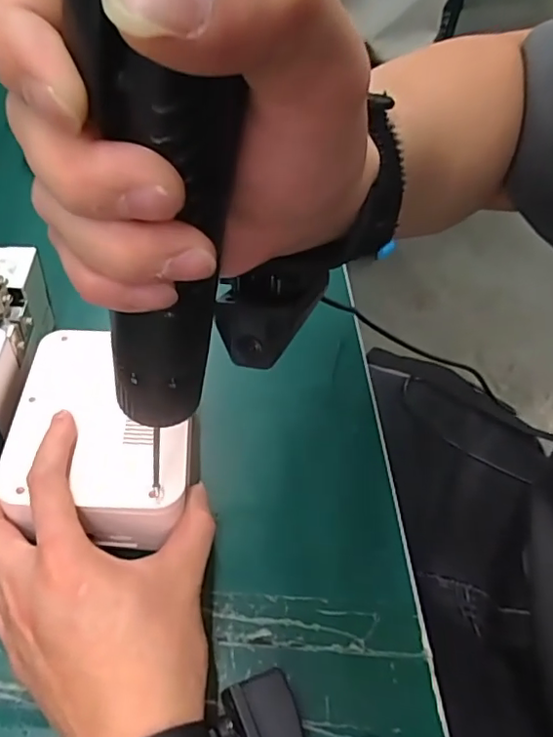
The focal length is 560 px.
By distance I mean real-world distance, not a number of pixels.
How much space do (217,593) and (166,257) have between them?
226 mm

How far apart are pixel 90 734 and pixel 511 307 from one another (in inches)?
53.39

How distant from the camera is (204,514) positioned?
11.38 inches

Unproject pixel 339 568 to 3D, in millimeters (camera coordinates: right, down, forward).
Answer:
(28, 108, 330)

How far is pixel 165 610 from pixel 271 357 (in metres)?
0.117

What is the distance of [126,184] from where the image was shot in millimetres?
119

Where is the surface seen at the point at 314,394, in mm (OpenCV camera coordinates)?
(18, 16, 391)

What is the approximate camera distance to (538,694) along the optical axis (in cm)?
44.8

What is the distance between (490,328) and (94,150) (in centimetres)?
141.0

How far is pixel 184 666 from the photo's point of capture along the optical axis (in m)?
0.232

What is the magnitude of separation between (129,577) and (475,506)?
0.345 m

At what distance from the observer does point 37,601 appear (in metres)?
0.229

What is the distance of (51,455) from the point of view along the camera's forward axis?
25.8 cm

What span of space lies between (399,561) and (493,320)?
3.888ft

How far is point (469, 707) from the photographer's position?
1.445 ft

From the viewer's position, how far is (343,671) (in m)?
0.297

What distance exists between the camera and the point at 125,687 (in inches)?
8.57

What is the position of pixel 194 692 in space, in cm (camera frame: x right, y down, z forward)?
(-3.7, 12.9, 23.0)
